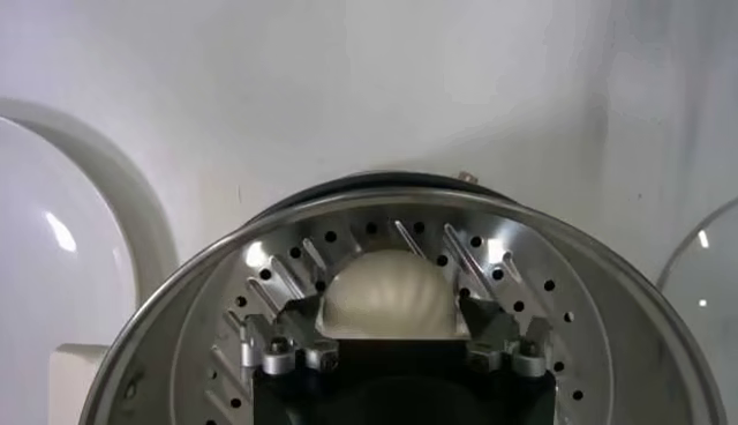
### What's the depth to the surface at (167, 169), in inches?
~14.2 inches

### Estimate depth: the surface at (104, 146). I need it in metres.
~0.357 metres

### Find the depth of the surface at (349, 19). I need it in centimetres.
~34.6 centimetres

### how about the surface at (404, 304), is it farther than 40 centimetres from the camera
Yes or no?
no

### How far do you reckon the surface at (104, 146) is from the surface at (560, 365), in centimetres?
~42.1 centimetres

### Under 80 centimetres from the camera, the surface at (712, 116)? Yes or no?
yes

